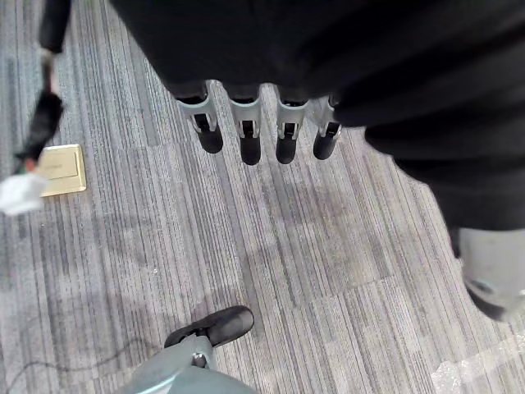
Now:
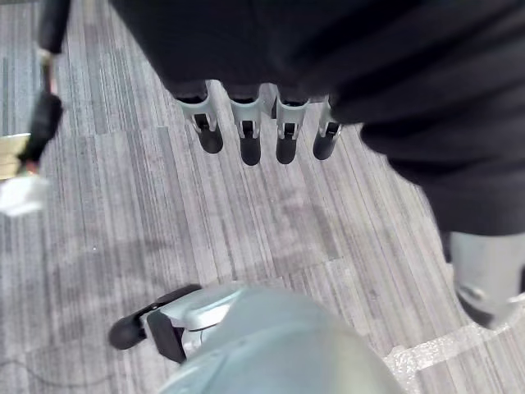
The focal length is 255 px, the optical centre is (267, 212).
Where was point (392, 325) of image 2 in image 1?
[440, 342]
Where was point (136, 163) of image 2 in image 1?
[191, 178]
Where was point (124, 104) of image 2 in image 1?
[175, 115]
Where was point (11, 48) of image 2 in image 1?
hidden
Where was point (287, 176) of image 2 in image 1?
[338, 192]
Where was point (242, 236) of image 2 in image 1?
[296, 254]
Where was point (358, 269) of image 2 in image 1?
[408, 287]
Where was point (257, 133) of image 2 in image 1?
on the gripper
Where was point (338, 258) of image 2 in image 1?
[389, 276]
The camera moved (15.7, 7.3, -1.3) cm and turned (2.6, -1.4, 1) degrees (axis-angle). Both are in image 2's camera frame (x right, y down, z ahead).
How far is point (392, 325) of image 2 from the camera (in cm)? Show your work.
In image 1: (440, 342)
Lens distortion: small
Corrected for the turn = (440, 342) rotated by (-2.6, 1.4, -1) degrees = (456, 356)
Shift in x = 456 - 392 = 64 px
Pixels from centre = 456 - 267 = 189 px
Depth = (focal length * move right - pixels from centre * move ahead) / shift = (255 * 15.7 - 189 * (-1.3)) / 64 = (4003.5 - (-245.7)) / 64 = 4249.2 / 64 = 66.4 cm
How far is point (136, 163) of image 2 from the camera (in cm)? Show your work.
In image 1: (191, 178)
Lens distortion: small
Corrected for the turn = (191, 178) rotated by (-2.6, 1.4, -1) degrees = (198, 191)
Shift in x = 198 - 136 = 62 px
Pixels from centre = 198 - 267 = -69 px
Depth = (focal length * move right - pixels from centre * move ahead) / shift = (255 * 15.7 - (-69) * (-1.3)) / 62 = (4003.5 - 89.7) / 62 = 3913.8 / 62 = 63.1 cm
